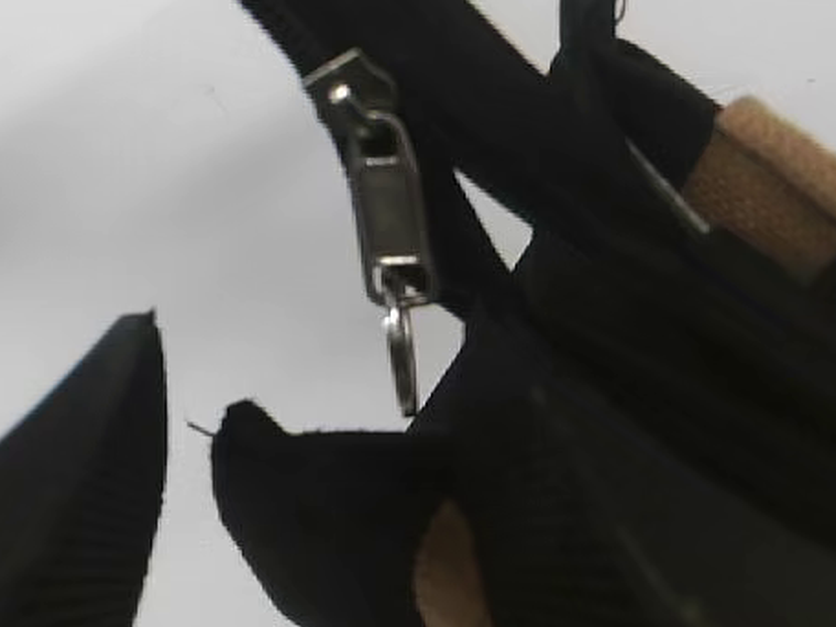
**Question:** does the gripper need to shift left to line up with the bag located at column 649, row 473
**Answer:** no

